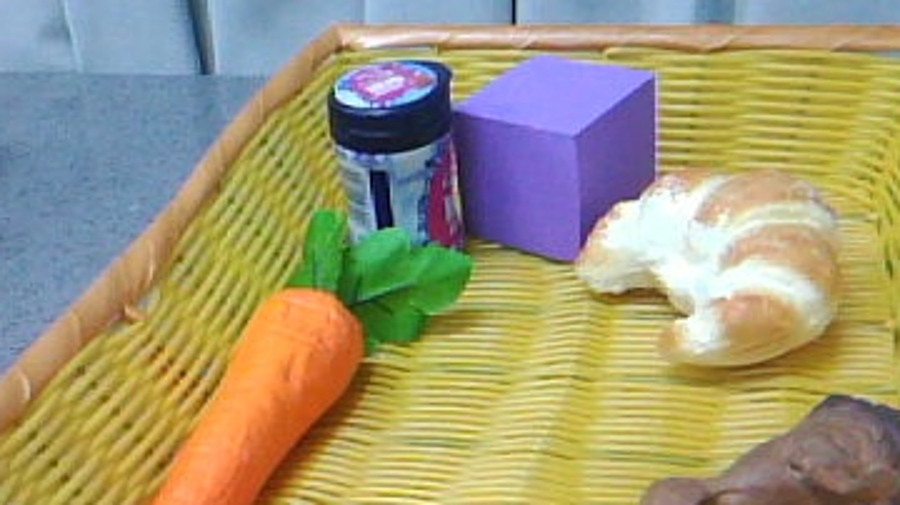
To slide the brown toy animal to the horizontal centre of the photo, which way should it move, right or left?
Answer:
Left.
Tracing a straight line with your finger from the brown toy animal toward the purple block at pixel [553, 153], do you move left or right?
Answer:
Left.
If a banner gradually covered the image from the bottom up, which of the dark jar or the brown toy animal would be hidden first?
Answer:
The brown toy animal.
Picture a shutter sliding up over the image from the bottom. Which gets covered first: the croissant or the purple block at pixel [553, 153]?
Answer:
The croissant.
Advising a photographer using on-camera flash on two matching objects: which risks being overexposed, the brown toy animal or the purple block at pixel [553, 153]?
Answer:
The brown toy animal.
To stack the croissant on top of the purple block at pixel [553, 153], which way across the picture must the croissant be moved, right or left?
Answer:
Left.
